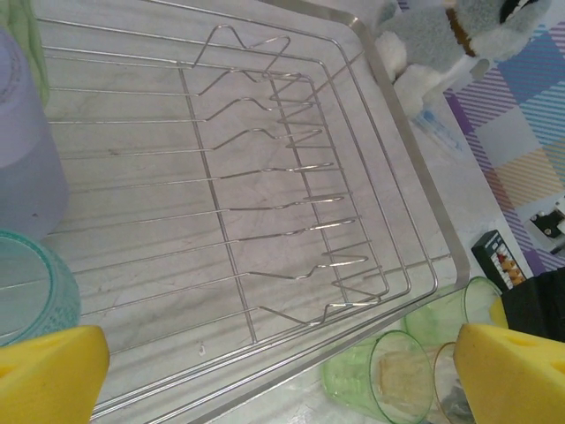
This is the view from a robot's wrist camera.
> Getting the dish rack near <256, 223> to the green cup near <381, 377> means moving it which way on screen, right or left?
Right.
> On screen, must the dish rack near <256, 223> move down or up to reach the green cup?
Down.
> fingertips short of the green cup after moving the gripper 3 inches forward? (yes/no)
Yes.
